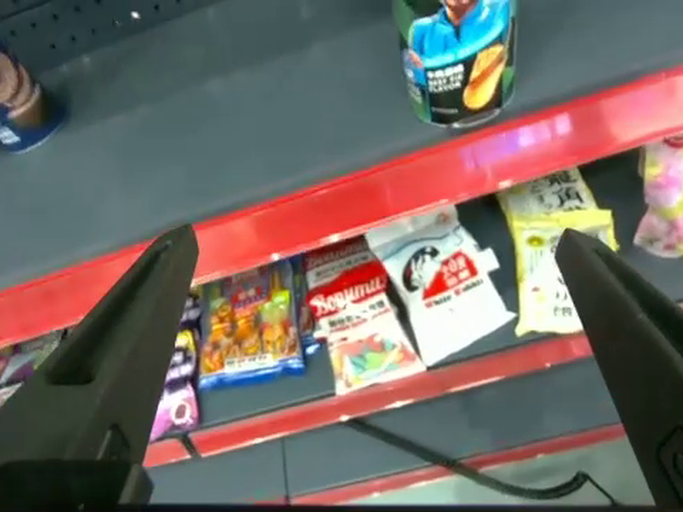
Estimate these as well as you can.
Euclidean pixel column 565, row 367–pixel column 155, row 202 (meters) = 0.903
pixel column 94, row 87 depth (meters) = 0.456
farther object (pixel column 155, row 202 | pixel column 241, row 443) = pixel column 241, row 443
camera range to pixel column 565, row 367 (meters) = 0.953
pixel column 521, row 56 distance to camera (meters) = 0.302
